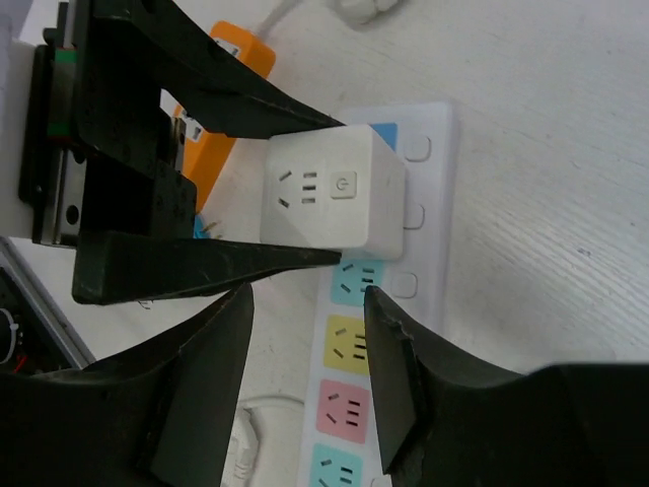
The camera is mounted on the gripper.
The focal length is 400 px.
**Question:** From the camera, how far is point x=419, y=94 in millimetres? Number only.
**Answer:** 276

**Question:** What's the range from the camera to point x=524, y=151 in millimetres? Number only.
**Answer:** 244

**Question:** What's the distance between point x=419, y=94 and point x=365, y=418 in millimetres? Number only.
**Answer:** 219

